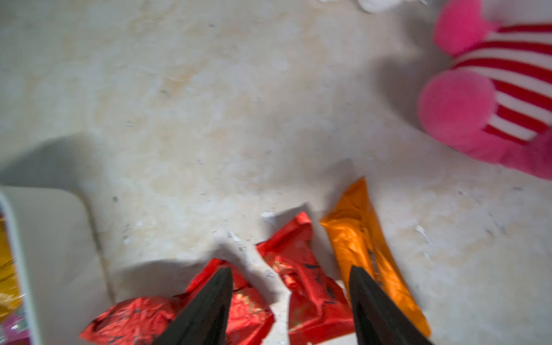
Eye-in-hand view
If we only count the gripper's forward direction, how far is the orange tea bag at pixel (351, 224) from the fingertips in cm? A rough figure will do. Answer: Approx. 6 cm.
lateral delta fingertips to the orange tea bag at pixel (351, 224)
[cm] A rough figure will do. Answer: Right by 6 cm.
Is the plush doll at pixel (486, 103) inside 30 cm of the manipulator's finger tips? Return a boolean. Answer: True
